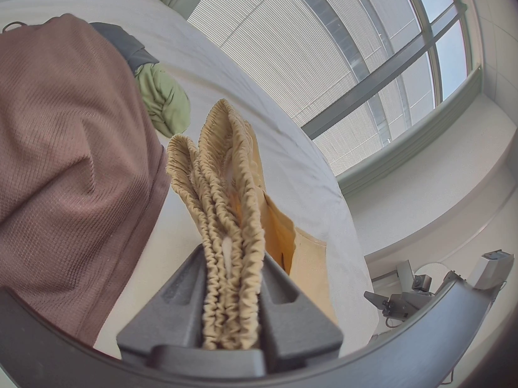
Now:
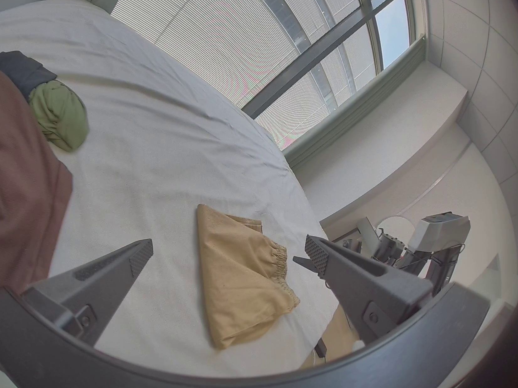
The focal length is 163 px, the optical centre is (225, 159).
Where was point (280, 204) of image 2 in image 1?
[337, 230]
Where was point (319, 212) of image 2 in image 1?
[364, 247]
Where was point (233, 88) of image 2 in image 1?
[294, 107]
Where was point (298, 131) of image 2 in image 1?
[352, 159]
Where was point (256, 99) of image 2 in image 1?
[315, 121]
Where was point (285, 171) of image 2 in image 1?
[339, 197]
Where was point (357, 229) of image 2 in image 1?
[395, 271]
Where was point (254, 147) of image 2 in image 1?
[315, 168]
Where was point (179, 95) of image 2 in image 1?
[255, 106]
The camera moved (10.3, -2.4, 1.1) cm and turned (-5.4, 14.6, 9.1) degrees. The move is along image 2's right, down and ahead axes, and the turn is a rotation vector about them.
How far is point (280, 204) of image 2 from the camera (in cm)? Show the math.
Match in image 1: (337, 230)
Lens distortion: too large to triangulate
Depth by eye ≈ 67.4 cm
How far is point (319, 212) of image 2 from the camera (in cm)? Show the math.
Match in image 1: (364, 247)
Lens distortion: too large to triangulate
Depth by eye ≈ 175.3 cm
